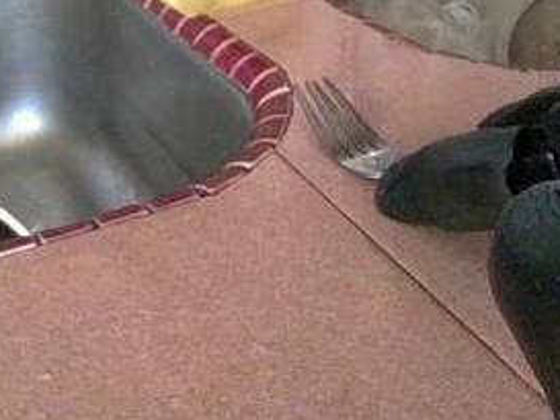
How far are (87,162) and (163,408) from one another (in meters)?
0.363

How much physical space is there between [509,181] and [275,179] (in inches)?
3.62

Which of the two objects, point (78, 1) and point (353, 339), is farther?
point (78, 1)

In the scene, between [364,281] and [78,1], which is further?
[78,1]

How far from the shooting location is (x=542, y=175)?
22.7 centimetres

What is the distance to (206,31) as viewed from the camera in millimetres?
410

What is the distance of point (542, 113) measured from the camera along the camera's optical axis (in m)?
0.226

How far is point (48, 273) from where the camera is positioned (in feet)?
0.821

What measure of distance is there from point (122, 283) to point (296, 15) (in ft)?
0.720

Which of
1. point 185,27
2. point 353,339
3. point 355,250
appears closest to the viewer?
point 353,339

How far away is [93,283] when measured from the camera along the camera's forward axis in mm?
247

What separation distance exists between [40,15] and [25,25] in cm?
1.3

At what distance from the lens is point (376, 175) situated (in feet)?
0.966

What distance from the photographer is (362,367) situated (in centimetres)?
22.6

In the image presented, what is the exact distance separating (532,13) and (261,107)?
14.98 inches

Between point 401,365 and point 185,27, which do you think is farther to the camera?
point 185,27

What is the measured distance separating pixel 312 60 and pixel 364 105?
47 millimetres

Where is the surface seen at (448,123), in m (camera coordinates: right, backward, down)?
(0.065, -0.333, -0.034)

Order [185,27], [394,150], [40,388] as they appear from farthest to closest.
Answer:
1. [185,27]
2. [394,150]
3. [40,388]

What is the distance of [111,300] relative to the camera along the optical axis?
24.2 cm

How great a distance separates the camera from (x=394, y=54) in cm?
38.6

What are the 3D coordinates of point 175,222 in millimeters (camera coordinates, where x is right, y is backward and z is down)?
(-35, -273, 4)

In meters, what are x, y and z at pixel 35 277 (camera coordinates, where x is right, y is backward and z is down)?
(-0.075, -0.248, 0.021)
